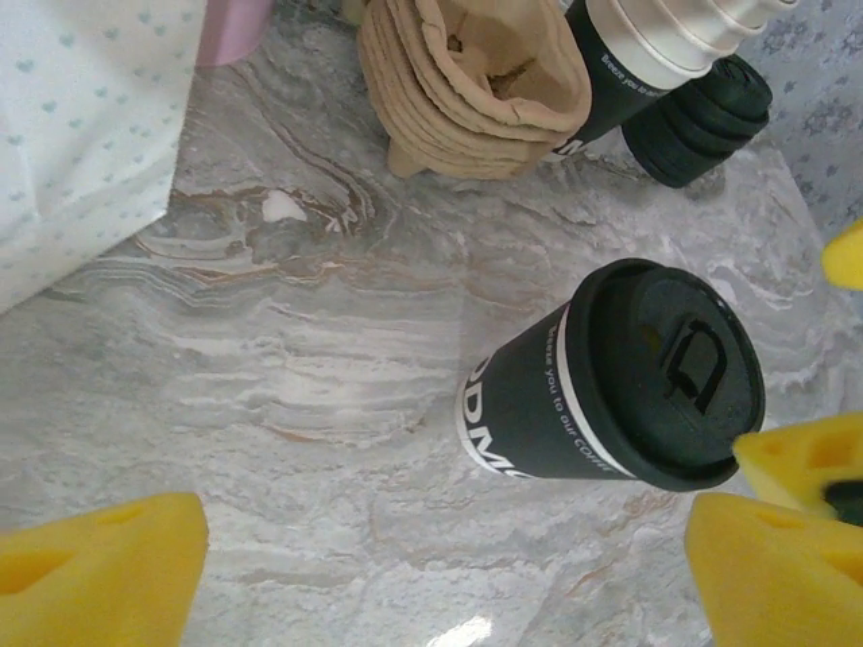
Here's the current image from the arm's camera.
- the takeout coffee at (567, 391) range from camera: 18.6 cm
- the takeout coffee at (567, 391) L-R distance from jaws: Right: 4.3 cm
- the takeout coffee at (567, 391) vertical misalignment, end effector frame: Down: 3.0 cm
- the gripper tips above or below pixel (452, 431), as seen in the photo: Below
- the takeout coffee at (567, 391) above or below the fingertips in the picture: Above
